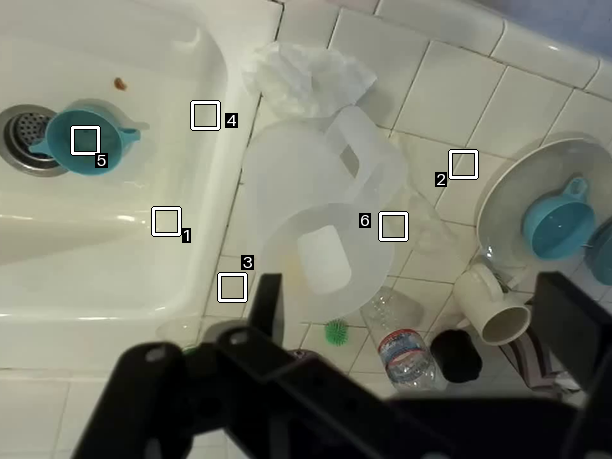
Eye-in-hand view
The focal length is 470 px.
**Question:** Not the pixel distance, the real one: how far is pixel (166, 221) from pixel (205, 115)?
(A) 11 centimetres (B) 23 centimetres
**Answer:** B

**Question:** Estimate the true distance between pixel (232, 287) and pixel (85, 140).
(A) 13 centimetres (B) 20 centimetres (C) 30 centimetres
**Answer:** C

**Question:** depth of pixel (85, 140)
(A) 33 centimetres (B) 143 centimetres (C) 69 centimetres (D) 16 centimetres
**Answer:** C

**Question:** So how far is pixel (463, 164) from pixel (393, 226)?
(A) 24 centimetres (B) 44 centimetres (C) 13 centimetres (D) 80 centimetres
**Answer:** C

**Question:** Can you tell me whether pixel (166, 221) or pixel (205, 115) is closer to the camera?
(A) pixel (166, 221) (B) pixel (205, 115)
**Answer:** B

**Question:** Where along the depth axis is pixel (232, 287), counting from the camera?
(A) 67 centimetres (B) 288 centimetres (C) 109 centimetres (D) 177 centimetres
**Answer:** A

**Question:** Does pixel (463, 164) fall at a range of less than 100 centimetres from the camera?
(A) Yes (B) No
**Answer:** A

